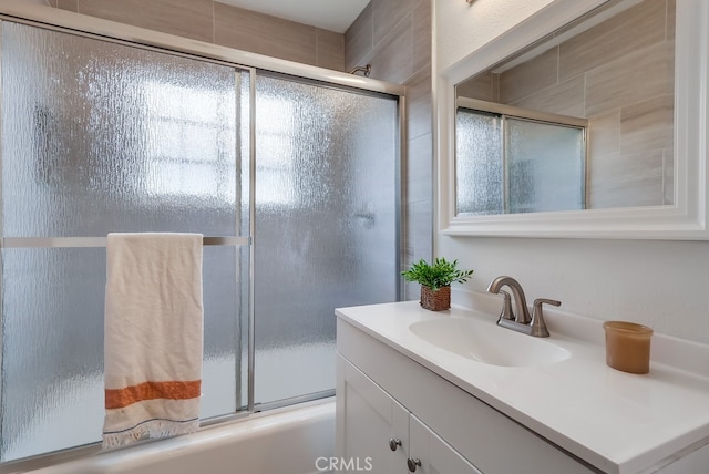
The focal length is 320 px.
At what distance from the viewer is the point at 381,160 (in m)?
1.60

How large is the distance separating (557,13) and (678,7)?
0.28 m

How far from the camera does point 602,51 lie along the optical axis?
2.57ft

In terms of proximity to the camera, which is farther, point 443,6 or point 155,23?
point 155,23

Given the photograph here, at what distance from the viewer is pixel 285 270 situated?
1395 mm

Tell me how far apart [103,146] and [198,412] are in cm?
100

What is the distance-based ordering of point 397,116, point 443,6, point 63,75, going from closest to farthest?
1. point 63,75
2. point 443,6
3. point 397,116

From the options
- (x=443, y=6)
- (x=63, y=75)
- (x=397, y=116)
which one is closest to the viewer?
(x=63, y=75)

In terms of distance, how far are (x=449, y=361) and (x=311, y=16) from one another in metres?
2.11

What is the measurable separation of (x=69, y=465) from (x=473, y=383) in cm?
133

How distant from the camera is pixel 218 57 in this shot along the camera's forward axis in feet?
4.10

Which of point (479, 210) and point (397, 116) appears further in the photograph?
point (397, 116)

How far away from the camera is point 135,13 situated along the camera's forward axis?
1.67 m

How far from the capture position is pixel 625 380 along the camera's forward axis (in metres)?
0.60

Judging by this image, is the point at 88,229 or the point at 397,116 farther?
the point at 397,116

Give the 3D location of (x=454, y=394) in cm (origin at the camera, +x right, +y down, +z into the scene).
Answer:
(20, 31, 62)

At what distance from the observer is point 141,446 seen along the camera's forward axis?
113 centimetres

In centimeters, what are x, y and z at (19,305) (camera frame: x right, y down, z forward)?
(-110, 22, 105)

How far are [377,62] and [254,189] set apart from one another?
1.07 m

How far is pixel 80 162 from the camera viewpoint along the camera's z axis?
3.60 feet

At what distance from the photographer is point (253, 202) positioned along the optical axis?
1.31 metres

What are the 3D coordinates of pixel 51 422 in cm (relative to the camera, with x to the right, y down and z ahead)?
(-105, 64, 111)

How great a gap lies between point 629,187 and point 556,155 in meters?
0.21
